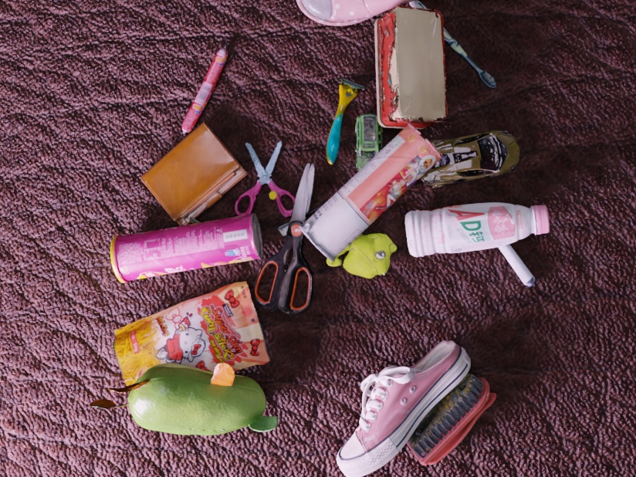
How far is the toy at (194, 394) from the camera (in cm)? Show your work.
Edges: (110, 388), (262, 388)
True span across the view ≈ 20.9 cm
Apparent span = 262 - 110 = 152 px
Focal length ≈ 710 px
Distance from the camera = focal length · true span / apparent span = 710 · 20.9 / 152 = 97.6 cm
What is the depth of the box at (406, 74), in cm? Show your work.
Edges: (412, 7), (414, 127)
True span across the view ≈ 17.3 cm
Apparent span = √((414 - 412)² + (127 - 7)²) = 120 px
Distance from the camera = focal length · true span / apparent span = 710 · 17.3 / 120 = 102.4 cm
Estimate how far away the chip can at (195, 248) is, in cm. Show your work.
Edges: (111, 259), (261, 234)
True span across the view ≈ 22.4 cm
Apparent span = √((261 - 111)² + (259 - 234)²) = 152 px
Distance from the camera = focal length · true span / apparent span = 710 · 22.4 / 152 = 104.6 cm
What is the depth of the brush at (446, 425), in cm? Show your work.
Edges: (414, 456), (488, 382)
True span across the view ≈ 14.9 cm
Apparent span = √((488 - 414)² + (456 - 382)²) = 105 px
Distance from the camera = focal length · true span / apparent span = 710 · 14.9 / 105 = 100.8 cm
